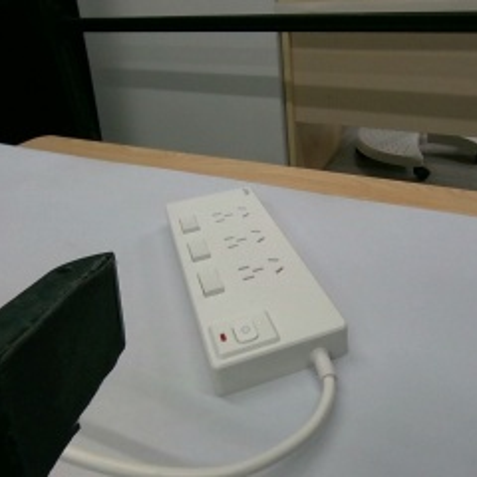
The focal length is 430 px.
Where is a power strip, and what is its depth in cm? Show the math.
Position in the image: (267, 313)
Edges: (192, 300), (305, 268)
Size in pixels = √((305 - 192)² + (300 - 268)²) = 117 px
Actual size ≈ 8.2 cm
Distance = focal length · actual size / size in pixels = 430 · 8.2 / 117 = 30.1 cm
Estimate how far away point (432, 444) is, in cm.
22.3
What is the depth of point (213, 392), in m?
0.258
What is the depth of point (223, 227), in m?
0.368
